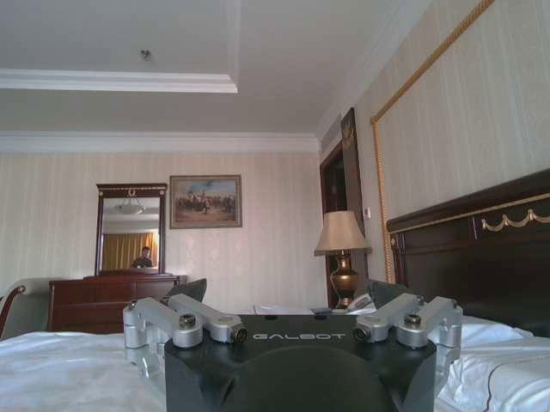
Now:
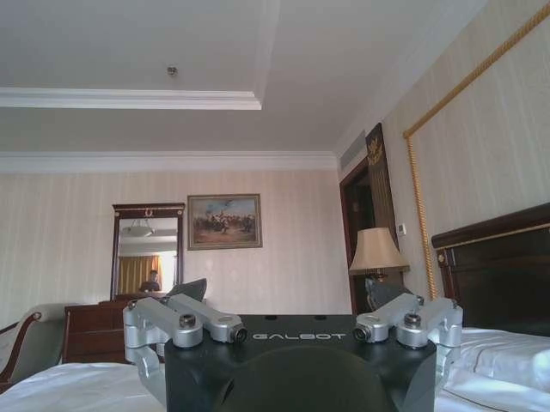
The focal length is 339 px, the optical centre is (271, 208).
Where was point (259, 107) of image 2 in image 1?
[235, 90]
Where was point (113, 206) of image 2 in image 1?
[97, 185]
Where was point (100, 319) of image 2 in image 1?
[83, 293]
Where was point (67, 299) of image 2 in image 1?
[53, 272]
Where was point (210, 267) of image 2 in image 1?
[191, 245]
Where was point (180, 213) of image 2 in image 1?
[163, 193]
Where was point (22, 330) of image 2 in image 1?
[7, 302]
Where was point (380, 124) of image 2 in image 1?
[352, 109]
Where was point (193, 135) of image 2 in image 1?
[174, 116]
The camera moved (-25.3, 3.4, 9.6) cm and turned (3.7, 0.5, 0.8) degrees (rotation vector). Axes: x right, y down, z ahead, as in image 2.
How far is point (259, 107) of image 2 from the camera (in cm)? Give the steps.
Match in image 1: (235, 90)
Lens distortion: small
Without the rotation = (235, 90) rotated by (-3.7, -0.5, -0.8) degrees = (231, 114)
Parallax in x = 231 - 259 = -28 px
Pixels from centre = 231 - 271 = -40 px
Depth = (focal length * move right - pixels from centre * move ahead) / parallax = (339 * (-25.3) - (-40) * 9.6) / (-28) = (-8576.7 - (-384)) / (-28) = -8192.7 / (-28) = 292.6 cm
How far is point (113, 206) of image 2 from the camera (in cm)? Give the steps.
Match in image 1: (97, 185)
Lens distortion: small
Without the rotation = (97, 185) rotated by (-3.7, -0.5, -0.8) degrees = (93, 209)
Parallax in x = 93 - 113 = -20 px
Pixels from centre = 93 - 271 = -178 px
Depth = (focal length * move right - pixels from centre * move ahead) / parallax = (339 * (-25.3) - (-178) * 9.6) / (-20) = (-8576.7 - (-1708.8)) / (-20) = -6867.9 / (-20) = 343.4 cm
